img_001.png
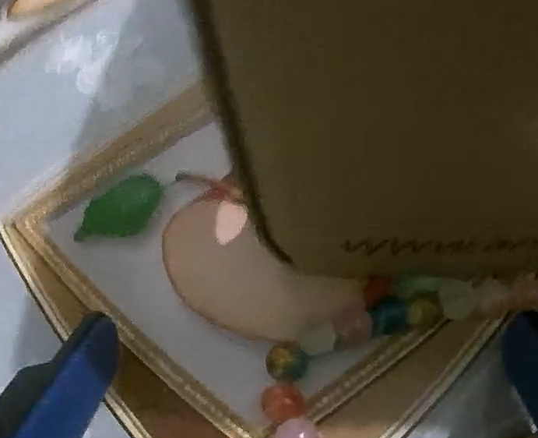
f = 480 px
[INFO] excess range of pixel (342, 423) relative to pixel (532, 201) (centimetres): 2.4
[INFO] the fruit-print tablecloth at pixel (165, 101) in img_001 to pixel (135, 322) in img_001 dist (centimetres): 8.0
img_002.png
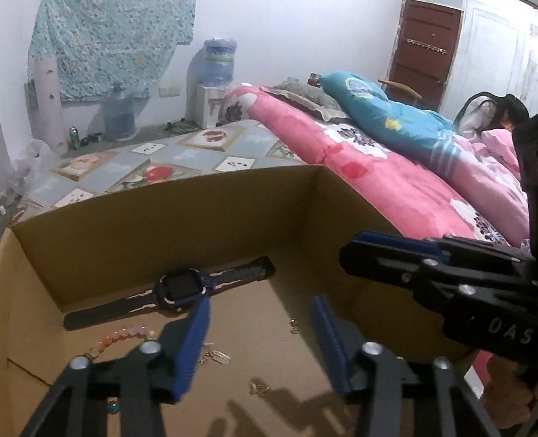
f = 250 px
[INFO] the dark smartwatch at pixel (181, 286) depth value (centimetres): 22.2
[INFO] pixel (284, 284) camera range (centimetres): 25.9
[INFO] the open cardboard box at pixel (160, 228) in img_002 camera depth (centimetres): 20.1
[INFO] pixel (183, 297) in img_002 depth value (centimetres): 21.3
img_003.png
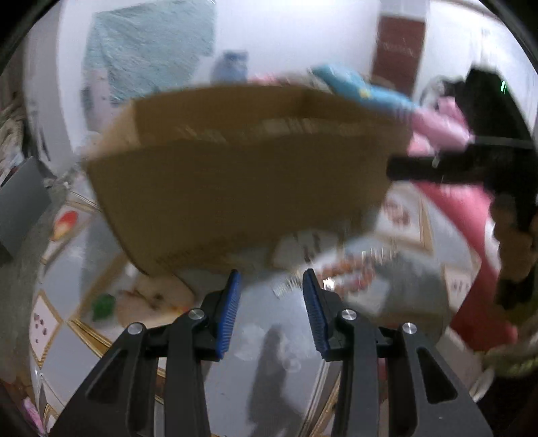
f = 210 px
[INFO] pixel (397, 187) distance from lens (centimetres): 28.6
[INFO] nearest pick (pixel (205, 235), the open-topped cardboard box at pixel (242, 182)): open-topped cardboard box at pixel (242, 182)
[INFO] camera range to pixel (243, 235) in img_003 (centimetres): 16.0
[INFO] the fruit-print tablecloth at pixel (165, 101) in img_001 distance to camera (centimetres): 16.6
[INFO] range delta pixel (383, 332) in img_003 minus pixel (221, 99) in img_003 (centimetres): -19.1
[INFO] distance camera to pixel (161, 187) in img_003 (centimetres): 9.9
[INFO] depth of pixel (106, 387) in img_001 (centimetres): 11.1
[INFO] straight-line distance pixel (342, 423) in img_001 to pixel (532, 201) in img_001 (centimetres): 6.8
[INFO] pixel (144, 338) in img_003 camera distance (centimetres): 6.0
